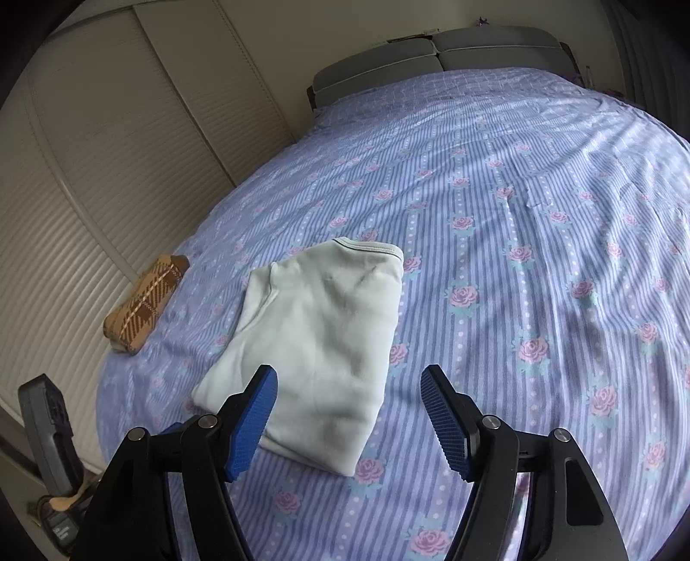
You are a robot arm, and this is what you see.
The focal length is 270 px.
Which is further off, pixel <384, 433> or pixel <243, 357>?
pixel <243, 357>

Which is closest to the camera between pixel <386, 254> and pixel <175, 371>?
pixel <386, 254>

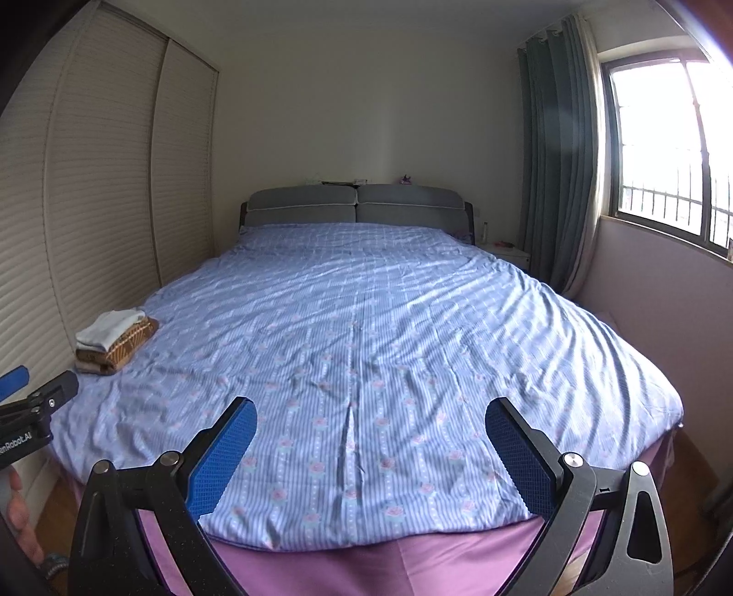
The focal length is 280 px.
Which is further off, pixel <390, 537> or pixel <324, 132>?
pixel <324, 132>

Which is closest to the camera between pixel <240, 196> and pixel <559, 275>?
pixel <559, 275>

